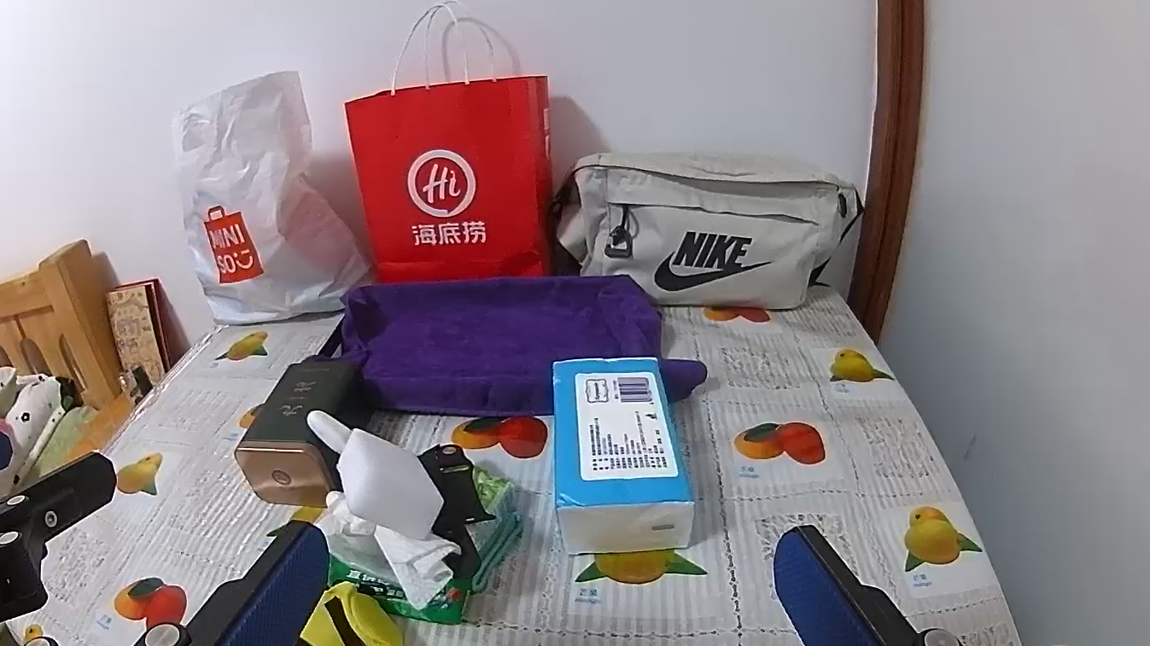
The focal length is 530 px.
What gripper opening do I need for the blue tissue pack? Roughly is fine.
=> To grasp the blue tissue pack, the gripper must open about 3 inches.
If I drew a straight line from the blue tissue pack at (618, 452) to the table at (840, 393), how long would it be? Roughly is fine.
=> Straight-line distance, the blue tissue pack to the table: 11 inches.
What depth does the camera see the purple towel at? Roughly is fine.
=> The estimated depth of the purple towel from the camera is 23 inches.
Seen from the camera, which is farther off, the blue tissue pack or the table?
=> Of the blue tissue pack and the table, the one with the larger depth is the table.
